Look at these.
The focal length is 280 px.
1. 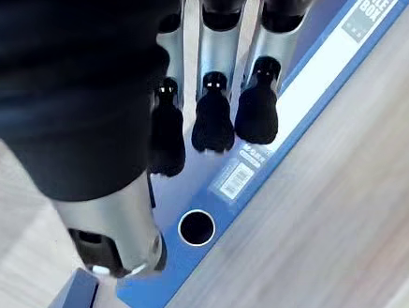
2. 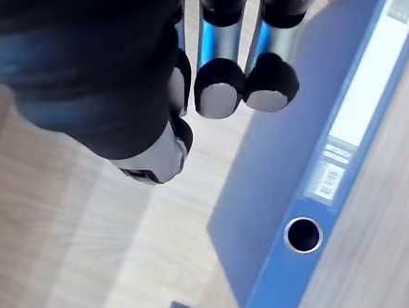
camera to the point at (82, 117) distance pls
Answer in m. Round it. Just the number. 0.06
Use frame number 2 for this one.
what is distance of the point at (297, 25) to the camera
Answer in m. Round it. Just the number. 0.12
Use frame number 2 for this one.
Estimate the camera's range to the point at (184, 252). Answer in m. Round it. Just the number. 0.43
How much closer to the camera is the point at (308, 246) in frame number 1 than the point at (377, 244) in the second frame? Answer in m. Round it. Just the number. 0.03
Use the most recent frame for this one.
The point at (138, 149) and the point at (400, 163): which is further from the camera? point at (400, 163)
